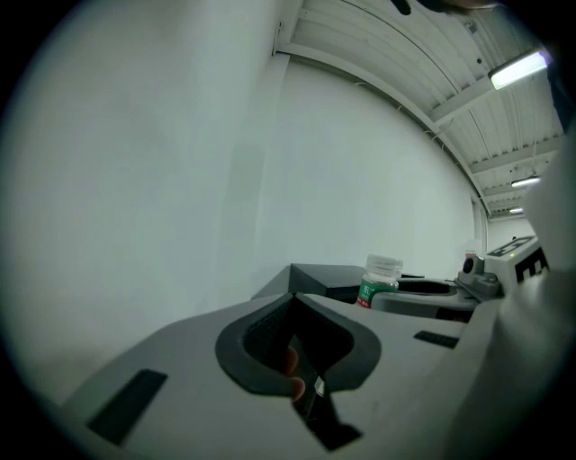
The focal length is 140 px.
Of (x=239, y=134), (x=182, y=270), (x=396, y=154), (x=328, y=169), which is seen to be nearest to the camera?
(x=182, y=270)

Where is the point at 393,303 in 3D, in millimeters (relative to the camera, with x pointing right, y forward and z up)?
(96, 98, -71)

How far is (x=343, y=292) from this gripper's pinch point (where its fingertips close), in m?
0.244

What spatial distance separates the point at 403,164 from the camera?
2.906 feet

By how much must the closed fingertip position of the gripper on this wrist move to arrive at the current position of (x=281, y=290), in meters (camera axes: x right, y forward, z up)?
(-0.049, 0.503, -0.250)

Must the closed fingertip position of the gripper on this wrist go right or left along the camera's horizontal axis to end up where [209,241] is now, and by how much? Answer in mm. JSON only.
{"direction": "left", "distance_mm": 315}

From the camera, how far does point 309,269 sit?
509 millimetres

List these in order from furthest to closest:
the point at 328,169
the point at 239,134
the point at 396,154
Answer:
the point at 396,154, the point at 328,169, the point at 239,134

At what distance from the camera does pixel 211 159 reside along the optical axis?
1.635 ft

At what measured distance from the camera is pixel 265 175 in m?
0.631

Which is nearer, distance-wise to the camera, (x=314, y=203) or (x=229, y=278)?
(x=229, y=278)

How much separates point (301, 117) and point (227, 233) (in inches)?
31.81

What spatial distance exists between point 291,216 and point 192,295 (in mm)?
541

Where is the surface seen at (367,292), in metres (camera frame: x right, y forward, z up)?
(0.082, 0.124, -0.069)

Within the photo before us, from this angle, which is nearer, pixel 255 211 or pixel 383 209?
pixel 255 211

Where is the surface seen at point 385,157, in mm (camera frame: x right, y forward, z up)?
(726, 837, 531)

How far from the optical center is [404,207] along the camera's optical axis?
2.739 feet

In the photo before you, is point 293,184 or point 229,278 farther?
point 293,184

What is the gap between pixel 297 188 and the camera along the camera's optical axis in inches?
26.11

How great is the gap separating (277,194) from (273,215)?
0.340ft

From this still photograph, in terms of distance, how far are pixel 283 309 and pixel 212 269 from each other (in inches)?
19.69

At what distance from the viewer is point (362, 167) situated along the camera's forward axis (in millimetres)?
771

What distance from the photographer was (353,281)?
336 millimetres

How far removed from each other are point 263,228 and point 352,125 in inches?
37.80

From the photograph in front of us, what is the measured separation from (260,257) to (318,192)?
43.3 cm

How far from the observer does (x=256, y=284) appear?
591mm

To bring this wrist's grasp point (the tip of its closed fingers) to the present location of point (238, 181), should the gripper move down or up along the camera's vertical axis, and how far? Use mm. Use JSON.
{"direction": "up", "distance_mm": 253}
